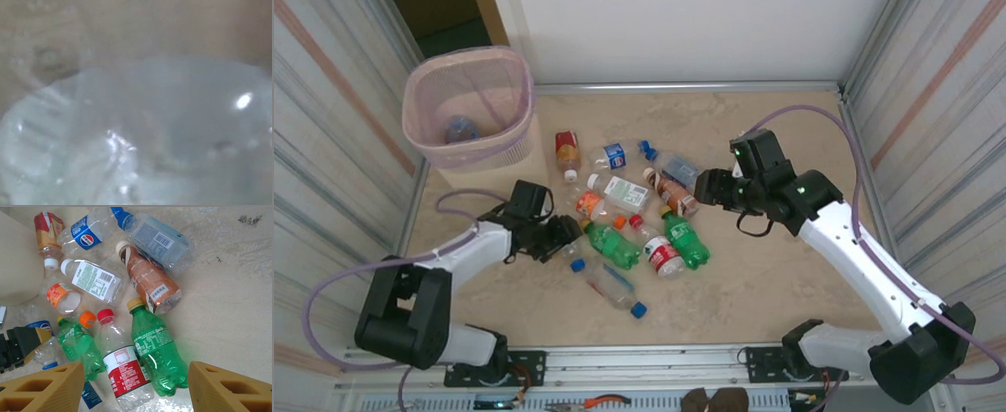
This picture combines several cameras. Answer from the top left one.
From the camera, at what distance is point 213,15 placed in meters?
0.10

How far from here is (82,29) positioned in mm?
96

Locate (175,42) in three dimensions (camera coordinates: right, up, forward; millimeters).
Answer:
(10, 15, 104)

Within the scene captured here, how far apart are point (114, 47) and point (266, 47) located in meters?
0.04

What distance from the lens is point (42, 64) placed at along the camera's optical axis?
0.309 ft

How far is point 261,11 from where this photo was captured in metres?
0.11

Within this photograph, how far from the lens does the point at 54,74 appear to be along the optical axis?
96 millimetres

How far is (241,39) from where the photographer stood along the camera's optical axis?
4.29 inches

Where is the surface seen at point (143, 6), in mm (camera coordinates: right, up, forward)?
(2, 24, 100)

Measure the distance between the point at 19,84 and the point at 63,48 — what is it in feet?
0.04

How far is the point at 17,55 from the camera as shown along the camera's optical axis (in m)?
0.09

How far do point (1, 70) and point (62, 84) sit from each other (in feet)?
0.04

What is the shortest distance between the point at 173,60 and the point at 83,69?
0.90 inches

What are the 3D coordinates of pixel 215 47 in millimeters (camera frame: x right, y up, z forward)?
(21, 15, 107)

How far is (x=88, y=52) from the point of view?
9.7 centimetres

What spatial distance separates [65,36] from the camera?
0.310 ft
